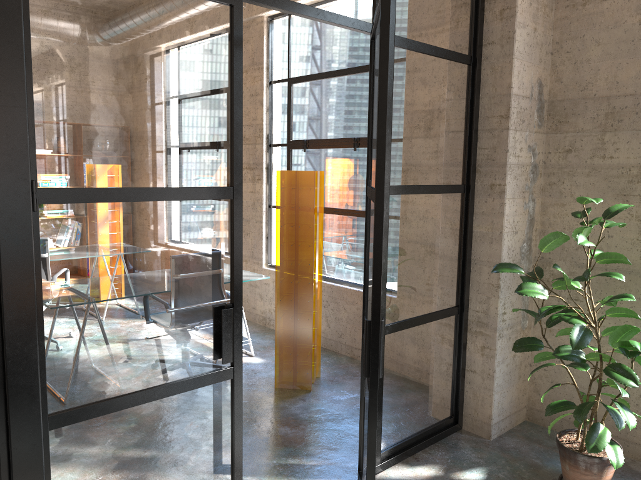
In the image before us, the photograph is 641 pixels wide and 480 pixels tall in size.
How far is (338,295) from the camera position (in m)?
4.98

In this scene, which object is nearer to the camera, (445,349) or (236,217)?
(236,217)

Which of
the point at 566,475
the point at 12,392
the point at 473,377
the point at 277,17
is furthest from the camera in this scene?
the point at 277,17

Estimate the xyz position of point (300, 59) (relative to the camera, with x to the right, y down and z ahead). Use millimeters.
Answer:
(-192, -1708, 5249)

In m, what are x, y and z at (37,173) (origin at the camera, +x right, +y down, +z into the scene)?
(-0.89, -0.21, 1.75)

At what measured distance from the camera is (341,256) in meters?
5.03

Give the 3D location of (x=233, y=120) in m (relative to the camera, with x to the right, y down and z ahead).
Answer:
(-0.35, -0.48, 2.21)

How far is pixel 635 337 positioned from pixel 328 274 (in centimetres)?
265

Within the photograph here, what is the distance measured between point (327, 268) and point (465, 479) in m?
2.51

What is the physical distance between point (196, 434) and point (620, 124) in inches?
110

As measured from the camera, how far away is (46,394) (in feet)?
5.99

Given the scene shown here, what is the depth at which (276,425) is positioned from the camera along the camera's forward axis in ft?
11.8

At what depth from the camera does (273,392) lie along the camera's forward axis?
413cm

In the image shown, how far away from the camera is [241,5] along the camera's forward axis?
85.5 inches

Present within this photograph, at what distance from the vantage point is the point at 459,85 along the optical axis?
10.6ft

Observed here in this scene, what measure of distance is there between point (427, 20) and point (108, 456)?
2.56 m

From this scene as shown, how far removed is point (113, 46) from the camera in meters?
1.87

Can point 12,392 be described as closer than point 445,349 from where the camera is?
Yes

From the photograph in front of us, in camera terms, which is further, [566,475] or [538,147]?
[538,147]

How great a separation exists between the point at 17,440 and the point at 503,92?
290 cm

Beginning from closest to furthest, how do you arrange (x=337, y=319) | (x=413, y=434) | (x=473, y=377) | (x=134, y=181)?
1. (x=134, y=181)
2. (x=413, y=434)
3. (x=473, y=377)
4. (x=337, y=319)

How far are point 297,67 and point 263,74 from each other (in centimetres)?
45

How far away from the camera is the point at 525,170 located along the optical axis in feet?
11.1
